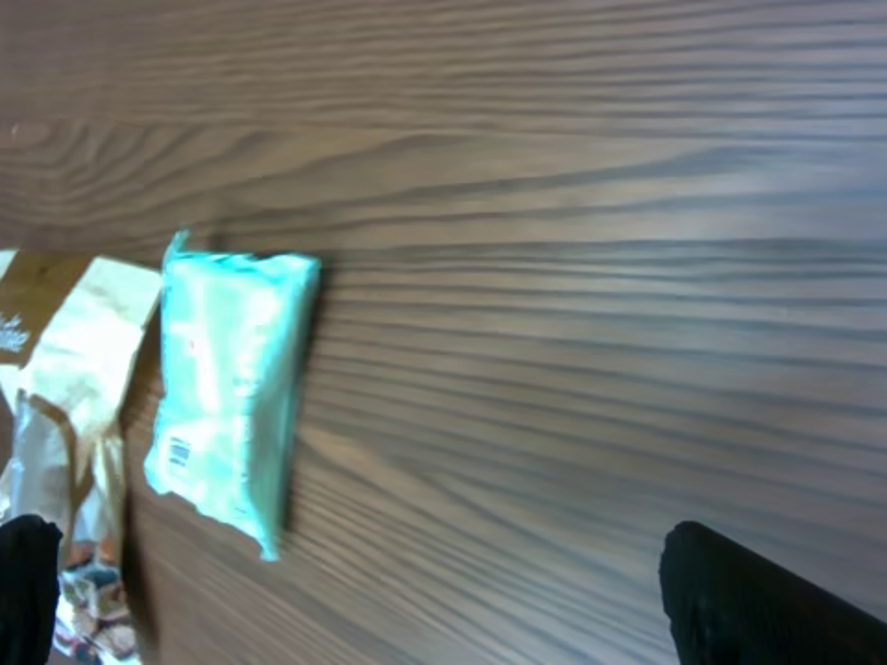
(1) If only the brown pouch can be moved, which way, right or left, should it go in the camera image to line up with the gripper?
a: left b: right
Solution: b
(2) Suppose the teal plastic Kleenex tissue pack is pushed on its right side, camera view. Does it slide toward the brown pouch?
a: no b: yes
Solution: b
